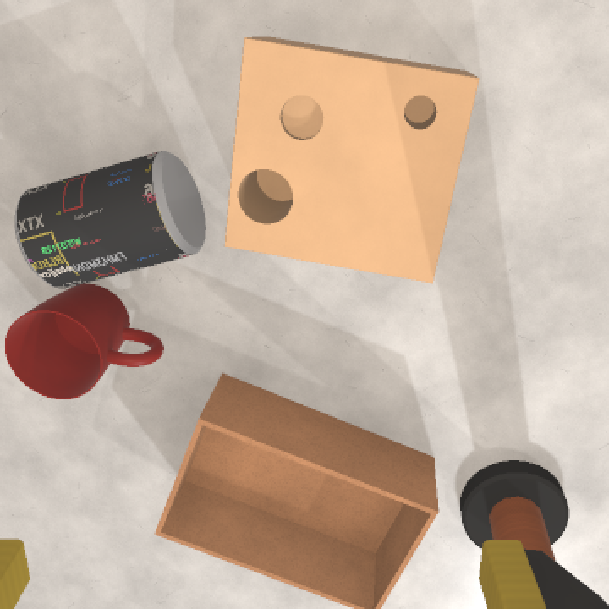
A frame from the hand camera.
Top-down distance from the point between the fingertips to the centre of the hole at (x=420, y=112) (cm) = 4.2
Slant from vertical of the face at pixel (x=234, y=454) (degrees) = 90
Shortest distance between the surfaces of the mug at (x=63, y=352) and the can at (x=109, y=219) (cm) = 0.9
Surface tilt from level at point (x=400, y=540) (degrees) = 90
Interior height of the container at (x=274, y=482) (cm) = 6.7
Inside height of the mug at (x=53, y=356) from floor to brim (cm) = 6.4
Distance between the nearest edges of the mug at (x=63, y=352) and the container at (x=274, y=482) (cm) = 4.9
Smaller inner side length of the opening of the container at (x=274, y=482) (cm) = 11.1
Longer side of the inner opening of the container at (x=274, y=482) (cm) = 18.6
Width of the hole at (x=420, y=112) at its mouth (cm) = 1.9
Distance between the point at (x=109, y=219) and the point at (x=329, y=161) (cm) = 15.0
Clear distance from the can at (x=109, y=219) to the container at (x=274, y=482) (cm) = 11.3
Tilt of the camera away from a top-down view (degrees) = 24
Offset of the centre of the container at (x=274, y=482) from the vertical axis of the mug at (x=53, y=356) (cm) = 22.0
